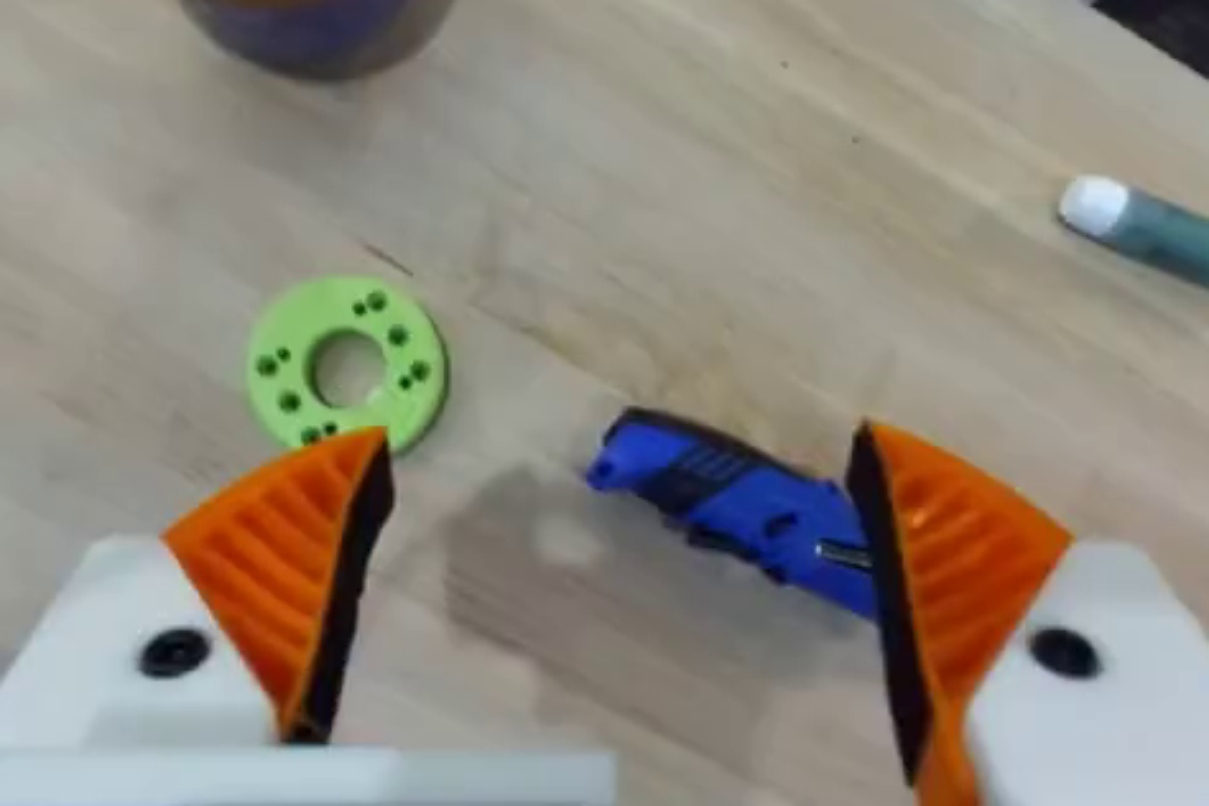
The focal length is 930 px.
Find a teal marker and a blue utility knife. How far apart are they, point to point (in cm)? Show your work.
Teal marker: pixel (1189, 241), depth ~ 47.8 cm
Blue utility knife: pixel (728, 506), depth ~ 42.6 cm
Gap in the image plane ~ 27.7 cm
Depth gap = 47.8 - 42.6 = 5.2 cm
Distance = sqrt(gap in the image plane**2 + depth gap**2) = sqrt(27.7**2 + 5.2**2) = 28.2 cm
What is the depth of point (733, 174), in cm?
48.0
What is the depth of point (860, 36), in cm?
49.4
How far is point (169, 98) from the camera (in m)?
0.450
